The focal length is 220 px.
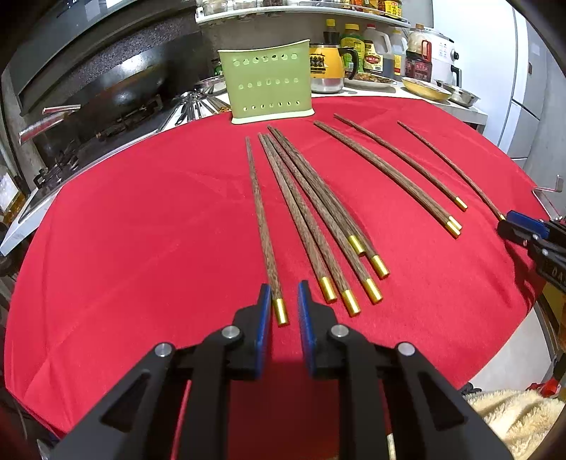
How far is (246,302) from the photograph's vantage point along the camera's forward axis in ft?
0.426

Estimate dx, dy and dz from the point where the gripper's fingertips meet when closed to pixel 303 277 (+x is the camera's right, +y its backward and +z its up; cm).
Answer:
(1.4, -0.6, 1.0)

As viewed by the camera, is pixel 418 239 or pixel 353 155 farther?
pixel 353 155

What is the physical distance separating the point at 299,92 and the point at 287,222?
0.247 m

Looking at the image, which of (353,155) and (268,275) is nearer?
(268,275)

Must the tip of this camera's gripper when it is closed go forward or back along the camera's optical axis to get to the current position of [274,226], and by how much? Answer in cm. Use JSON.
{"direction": "forward", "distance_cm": 3.7}

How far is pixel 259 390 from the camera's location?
0.095m

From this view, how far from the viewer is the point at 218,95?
54.7cm

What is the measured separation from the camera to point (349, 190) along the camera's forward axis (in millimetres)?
187

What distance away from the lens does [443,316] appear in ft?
0.346

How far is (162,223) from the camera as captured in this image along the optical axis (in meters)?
0.184

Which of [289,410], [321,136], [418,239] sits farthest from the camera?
[321,136]

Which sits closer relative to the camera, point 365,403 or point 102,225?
point 365,403

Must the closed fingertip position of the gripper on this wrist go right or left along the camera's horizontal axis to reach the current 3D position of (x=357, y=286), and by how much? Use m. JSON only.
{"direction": "right", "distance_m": 0.047}

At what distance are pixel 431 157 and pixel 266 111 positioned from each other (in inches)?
10.10

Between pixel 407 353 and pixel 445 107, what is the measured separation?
764 millimetres

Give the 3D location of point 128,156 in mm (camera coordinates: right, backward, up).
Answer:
(-290, -316, 155)

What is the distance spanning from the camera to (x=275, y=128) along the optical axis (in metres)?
0.283

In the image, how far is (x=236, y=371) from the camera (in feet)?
0.205

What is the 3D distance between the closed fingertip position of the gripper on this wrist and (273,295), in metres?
0.005

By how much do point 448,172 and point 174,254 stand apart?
1.006 feet

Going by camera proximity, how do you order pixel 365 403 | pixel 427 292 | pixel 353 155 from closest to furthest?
1. pixel 365 403
2. pixel 427 292
3. pixel 353 155

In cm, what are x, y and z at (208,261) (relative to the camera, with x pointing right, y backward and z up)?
(-5.3, -15.2, -1.7)

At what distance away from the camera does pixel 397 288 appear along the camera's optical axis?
0.406 feet

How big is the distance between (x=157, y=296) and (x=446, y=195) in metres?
0.276

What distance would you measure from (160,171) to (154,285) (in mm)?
178

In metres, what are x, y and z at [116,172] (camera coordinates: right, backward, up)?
(-0.285, -0.282, 0.113)
